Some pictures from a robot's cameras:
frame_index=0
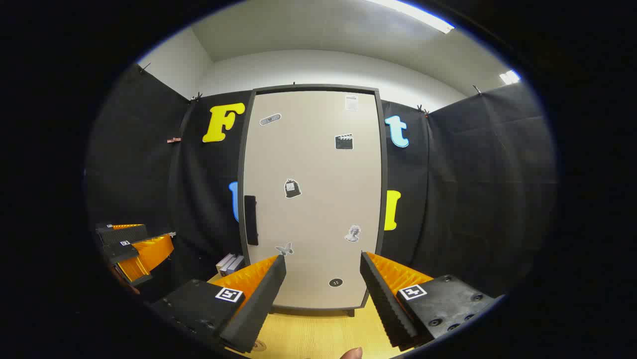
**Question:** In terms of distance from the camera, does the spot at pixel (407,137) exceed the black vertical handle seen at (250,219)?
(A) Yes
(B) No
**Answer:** A

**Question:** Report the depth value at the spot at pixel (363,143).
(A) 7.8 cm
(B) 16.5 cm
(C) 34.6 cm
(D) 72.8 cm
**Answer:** C

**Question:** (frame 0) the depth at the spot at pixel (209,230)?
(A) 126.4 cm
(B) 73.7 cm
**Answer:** B

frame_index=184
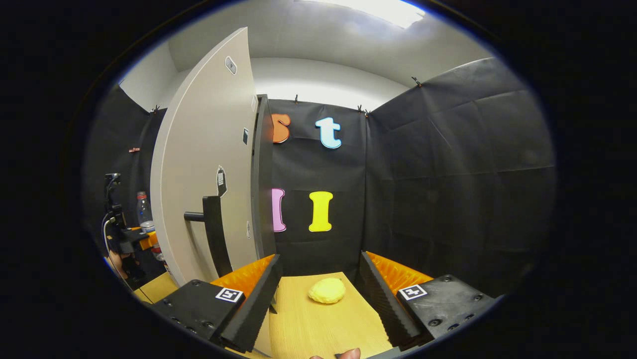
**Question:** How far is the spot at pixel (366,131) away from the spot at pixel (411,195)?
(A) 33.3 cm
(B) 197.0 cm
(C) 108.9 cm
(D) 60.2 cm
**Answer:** D

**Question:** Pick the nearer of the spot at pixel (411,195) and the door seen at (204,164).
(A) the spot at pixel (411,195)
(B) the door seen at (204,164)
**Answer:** B

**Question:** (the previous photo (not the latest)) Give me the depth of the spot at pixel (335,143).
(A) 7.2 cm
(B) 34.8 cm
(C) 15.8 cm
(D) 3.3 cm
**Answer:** B

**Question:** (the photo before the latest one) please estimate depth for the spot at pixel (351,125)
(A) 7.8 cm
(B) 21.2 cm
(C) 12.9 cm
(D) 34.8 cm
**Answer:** D

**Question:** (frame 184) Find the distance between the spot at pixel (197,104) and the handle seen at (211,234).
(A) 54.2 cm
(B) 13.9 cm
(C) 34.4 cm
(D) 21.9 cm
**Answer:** B

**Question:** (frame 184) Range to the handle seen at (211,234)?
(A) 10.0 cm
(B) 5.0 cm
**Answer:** A

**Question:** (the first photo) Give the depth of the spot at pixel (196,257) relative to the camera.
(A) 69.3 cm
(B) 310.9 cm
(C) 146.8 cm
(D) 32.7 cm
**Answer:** A

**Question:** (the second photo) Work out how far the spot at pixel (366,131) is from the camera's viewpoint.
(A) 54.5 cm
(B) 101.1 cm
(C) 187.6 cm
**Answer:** B

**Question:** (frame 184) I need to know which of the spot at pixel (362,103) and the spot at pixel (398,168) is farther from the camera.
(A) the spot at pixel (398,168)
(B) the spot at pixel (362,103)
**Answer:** B

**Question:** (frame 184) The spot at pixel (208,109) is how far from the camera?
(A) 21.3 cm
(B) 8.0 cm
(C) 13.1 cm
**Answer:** C

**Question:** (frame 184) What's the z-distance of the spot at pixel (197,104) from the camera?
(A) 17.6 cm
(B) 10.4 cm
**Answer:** B

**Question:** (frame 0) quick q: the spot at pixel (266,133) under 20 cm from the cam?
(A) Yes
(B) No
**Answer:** B

